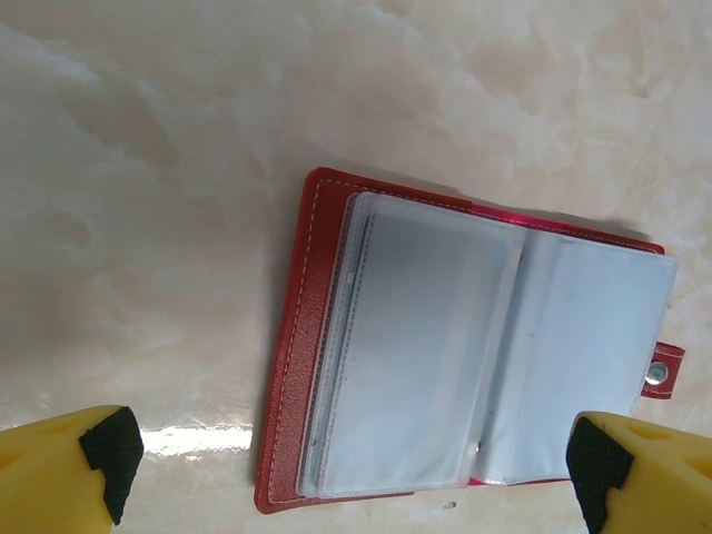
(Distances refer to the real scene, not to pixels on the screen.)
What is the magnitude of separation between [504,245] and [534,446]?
8.0 cm

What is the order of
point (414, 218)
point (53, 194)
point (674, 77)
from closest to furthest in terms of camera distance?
point (53, 194), point (414, 218), point (674, 77)

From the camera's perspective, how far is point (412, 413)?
0.143 meters

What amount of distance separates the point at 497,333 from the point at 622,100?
0.344 ft

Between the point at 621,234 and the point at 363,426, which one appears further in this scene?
the point at 621,234

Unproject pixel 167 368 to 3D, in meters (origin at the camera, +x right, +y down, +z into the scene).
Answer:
(-0.051, 0.027, 0.122)

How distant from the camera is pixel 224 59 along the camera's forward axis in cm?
11.5

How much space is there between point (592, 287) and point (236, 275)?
128 millimetres

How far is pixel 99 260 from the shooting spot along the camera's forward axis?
112 mm

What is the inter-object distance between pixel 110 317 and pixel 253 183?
0.052m

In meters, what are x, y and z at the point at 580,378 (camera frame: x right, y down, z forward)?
(0.090, 0.042, 0.169)

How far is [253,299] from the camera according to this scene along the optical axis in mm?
128

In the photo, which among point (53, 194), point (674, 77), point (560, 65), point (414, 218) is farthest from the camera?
point (674, 77)

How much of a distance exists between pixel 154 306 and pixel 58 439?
4.8 centimetres

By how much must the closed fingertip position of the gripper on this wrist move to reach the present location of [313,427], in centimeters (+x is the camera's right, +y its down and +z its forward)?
(-1.1, 1.3, 3.7)

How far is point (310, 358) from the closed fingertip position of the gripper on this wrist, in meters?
0.038

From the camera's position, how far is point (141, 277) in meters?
0.116

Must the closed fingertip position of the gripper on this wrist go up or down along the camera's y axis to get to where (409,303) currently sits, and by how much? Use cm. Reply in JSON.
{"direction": "up", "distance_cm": 2.4}

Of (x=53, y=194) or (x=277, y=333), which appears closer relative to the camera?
(x=53, y=194)

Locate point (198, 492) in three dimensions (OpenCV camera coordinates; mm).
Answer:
(-45, 67, 131)

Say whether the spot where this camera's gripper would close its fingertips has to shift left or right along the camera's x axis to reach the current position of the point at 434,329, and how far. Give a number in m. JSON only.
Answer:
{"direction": "right", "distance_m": 0.027}

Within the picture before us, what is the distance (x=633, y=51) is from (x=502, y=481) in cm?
17.1

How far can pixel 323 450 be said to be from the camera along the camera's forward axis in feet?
0.435

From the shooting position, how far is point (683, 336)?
0.206m

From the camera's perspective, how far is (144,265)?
0.379 ft

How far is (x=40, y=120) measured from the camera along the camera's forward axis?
10.2 cm

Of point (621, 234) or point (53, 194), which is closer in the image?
point (53, 194)
